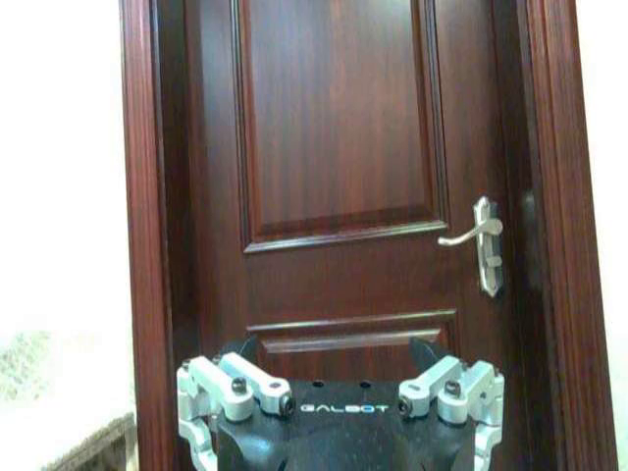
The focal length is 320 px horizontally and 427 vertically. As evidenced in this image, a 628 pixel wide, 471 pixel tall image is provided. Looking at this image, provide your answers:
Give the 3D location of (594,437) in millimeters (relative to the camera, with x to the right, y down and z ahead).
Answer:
(437, 236, 505)

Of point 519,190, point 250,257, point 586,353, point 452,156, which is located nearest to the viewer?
point 586,353

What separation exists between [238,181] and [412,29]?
17.71 inches

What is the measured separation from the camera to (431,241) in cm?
66.0

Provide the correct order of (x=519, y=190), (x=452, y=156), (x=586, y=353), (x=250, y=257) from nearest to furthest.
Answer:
(x=586, y=353), (x=519, y=190), (x=452, y=156), (x=250, y=257)

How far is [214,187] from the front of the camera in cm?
73.8

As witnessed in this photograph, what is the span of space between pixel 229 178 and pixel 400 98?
40.2 centimetres

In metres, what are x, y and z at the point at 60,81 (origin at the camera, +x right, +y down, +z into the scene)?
(-0.604, -0.275, 0.742)

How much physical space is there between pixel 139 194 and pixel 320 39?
455 millimetres

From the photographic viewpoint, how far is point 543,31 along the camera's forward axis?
530mm

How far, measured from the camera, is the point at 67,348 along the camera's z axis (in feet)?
2.348

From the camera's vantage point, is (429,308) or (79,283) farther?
(79,283)

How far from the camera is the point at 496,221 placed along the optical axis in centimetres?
61.0

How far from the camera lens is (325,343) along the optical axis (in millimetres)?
693

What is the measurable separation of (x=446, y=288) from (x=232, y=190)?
495 mm

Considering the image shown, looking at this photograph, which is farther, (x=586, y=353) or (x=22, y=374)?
(x=22, y=374)

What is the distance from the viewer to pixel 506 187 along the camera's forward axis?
2.086 feet

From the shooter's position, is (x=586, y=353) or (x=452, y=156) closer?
(x=586, y=353)

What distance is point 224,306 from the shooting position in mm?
728

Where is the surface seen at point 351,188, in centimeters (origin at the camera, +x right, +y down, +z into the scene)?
(7.2, -8.1, 69.0)

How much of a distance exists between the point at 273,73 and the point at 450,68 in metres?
0.383

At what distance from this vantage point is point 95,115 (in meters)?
0.726

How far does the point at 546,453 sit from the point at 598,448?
7.9cm
